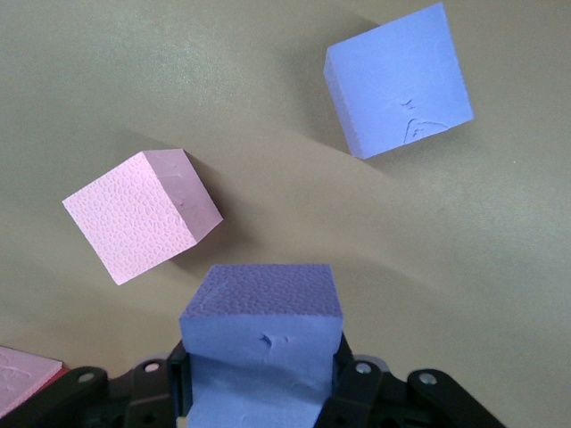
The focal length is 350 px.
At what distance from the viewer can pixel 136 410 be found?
87mm

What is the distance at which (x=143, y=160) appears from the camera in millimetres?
192

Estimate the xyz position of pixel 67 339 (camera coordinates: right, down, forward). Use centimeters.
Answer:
(-18.9, 10.4, 29.4)

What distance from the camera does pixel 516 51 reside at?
0.734 ft

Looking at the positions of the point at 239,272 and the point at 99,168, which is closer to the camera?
the point at 239,272

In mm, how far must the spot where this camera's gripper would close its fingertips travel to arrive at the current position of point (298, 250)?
106

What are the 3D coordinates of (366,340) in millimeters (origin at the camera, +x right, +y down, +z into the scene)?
(62, 97, 274)

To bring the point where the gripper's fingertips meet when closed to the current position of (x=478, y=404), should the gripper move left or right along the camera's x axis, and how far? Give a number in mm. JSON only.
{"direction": "right", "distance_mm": 64}

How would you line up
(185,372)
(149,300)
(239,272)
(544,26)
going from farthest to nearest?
1. (149,300)
2. (544,26)
3. (239,272)
4. (185,372)

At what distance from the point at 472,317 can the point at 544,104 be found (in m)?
0.159

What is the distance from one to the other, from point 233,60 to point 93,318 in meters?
0.236

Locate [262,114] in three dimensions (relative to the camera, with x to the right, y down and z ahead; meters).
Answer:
(-0.018, -0.073, 0.243)

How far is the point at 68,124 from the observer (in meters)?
0.255

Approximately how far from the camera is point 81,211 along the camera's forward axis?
0.202m

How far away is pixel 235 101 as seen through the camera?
0.797 ft

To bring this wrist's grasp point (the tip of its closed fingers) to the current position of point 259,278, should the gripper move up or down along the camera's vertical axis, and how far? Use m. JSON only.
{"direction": "up", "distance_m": 0.036}

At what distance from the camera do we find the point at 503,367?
271mm

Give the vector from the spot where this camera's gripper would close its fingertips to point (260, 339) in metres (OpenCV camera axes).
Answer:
(0.000, -0.019, -0.041)

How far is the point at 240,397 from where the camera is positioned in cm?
12.9

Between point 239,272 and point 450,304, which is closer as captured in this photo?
point 239,272

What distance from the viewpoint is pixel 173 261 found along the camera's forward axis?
0.890ft

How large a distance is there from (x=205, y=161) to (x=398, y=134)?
0.453ft

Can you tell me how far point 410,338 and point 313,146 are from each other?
0.548ft

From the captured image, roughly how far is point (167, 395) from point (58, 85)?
0.827ft

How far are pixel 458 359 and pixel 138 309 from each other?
0.260 m

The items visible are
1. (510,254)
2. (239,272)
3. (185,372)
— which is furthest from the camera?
(510,254)

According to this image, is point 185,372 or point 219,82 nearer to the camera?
point 185,372
